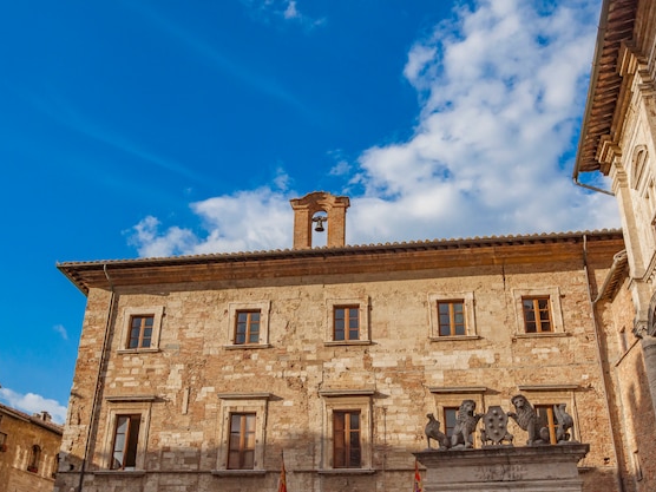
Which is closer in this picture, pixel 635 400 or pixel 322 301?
pixel 635 400

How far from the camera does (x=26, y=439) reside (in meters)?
30.2

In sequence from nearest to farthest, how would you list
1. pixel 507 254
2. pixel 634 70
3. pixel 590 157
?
pixel 634 70 → pixel 590 157 → pixel 507 254

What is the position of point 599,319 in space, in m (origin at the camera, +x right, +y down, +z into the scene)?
(7.02, 1.89, 18.90)

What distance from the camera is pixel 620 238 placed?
19.2 metres

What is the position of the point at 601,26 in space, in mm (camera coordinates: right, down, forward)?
(4770, -3833, 12782)

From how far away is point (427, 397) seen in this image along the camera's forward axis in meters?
18.7

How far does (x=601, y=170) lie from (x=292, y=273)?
8726mm

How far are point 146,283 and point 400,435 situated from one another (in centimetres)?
866

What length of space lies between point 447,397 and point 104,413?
932 centimetres

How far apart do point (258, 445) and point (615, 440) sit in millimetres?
8753

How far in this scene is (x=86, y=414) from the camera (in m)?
20.0

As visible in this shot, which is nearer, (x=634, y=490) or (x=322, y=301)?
(x=634, y=490)

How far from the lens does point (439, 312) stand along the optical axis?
1981cm

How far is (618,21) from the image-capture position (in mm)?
12902

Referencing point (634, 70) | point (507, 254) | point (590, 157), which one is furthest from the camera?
point (507, 254)

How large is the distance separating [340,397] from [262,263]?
176 inches

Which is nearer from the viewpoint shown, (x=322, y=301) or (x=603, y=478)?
(x=603, y=478)

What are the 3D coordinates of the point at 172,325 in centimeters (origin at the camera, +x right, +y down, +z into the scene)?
(-443, 226, 2079)

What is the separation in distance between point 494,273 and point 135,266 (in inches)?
405

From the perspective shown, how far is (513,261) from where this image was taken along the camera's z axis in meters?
19.9

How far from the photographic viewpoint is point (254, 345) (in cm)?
2002

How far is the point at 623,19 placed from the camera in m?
12.8
